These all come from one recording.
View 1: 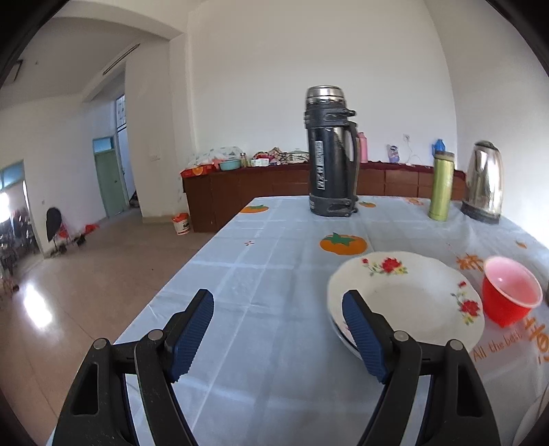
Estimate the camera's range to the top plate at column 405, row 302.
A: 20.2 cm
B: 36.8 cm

A

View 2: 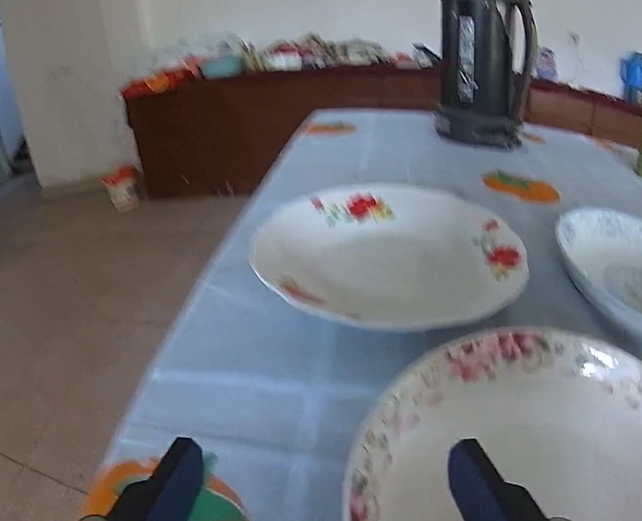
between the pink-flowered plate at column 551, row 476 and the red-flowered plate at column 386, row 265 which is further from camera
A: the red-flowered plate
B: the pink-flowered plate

A

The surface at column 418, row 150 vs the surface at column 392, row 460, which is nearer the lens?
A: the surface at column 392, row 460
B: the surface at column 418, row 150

A

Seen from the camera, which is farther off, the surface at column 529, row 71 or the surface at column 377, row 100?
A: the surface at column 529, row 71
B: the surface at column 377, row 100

B

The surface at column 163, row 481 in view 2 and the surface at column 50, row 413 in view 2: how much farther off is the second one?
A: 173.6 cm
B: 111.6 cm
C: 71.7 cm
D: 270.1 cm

B

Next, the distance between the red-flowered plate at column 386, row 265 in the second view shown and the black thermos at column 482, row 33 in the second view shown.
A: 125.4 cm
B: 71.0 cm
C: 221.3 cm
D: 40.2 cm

D

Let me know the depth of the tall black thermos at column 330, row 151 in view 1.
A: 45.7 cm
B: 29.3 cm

A

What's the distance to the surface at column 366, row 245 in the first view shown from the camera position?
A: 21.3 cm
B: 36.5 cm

B

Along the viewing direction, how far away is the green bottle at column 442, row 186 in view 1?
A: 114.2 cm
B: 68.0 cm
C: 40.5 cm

C

